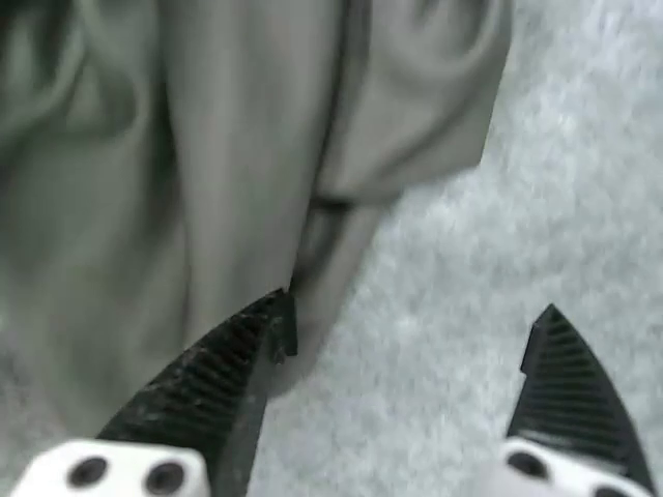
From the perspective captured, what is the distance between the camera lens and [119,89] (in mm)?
148

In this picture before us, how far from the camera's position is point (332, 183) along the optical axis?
16.0 cm

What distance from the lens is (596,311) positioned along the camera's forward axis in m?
0.183

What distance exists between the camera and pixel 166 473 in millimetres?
74

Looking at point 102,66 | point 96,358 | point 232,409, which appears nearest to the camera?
point 232,409

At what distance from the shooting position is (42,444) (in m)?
0.215

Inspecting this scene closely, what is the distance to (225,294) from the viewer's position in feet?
0.549

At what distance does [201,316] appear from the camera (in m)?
0.171

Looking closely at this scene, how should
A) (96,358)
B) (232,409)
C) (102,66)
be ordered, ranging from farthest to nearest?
(96,358) → (102,66) → (232,409)

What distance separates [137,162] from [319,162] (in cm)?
6.1

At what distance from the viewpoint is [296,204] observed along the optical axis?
0.517 feet

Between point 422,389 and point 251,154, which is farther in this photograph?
point 422,389

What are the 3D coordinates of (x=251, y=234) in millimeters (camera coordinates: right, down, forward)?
(-25, -3, 159)

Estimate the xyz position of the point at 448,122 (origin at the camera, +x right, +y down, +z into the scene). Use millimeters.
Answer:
(40, -39, 156)

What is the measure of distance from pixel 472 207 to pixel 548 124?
0.036 meters

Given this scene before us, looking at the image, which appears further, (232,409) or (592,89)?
(592,89)

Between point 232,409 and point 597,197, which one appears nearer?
point 232,409

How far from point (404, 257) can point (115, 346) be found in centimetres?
11.3

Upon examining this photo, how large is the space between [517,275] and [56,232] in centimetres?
16.9

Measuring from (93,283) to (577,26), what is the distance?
0.182 m

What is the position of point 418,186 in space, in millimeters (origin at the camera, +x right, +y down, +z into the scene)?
(32, -19, 165)

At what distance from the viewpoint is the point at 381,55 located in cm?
14.7

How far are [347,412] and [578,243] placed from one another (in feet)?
0.379
